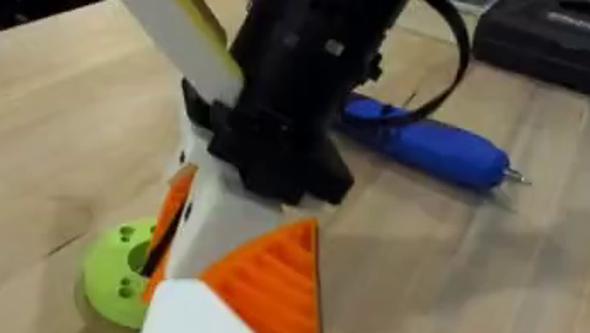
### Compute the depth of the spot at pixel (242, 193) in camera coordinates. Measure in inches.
10.4in

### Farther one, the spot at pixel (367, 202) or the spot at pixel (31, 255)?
the spot at pixel (367, 202)

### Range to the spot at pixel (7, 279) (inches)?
15.3in

